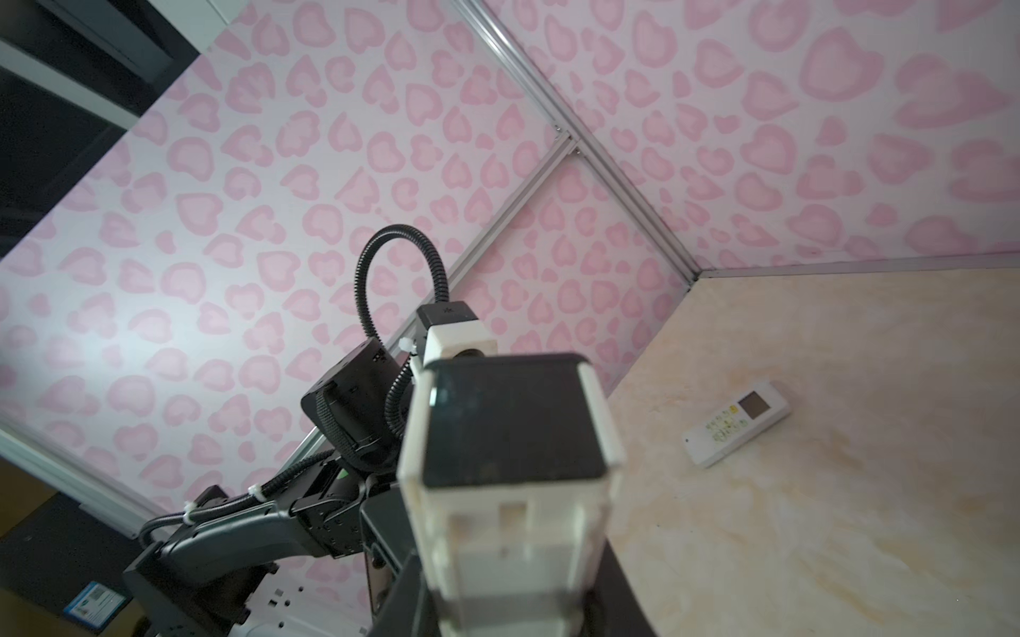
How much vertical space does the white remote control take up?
1.7 cm.
